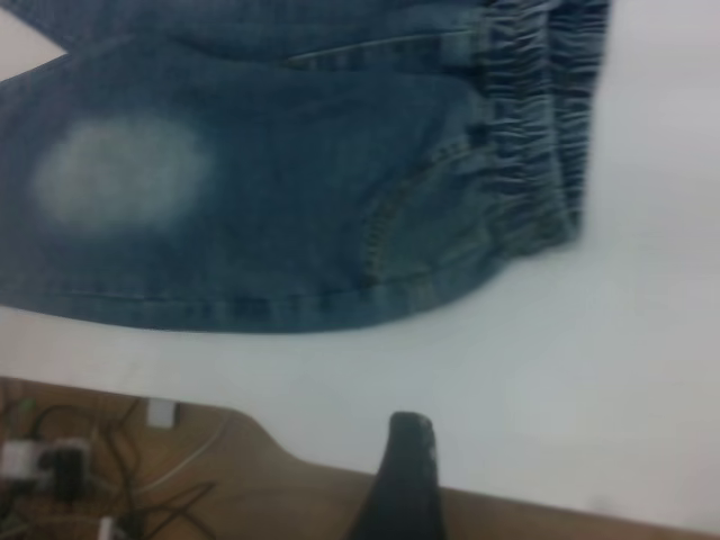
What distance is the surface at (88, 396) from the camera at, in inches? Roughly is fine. about 20 in
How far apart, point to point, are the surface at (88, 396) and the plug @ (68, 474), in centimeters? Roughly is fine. about 6 cm
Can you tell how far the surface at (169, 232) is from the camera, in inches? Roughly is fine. about 20 in
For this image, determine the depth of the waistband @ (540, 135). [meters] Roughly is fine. about 0.43 m
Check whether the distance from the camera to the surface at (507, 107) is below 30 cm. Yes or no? no
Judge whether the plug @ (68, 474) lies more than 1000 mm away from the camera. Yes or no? no
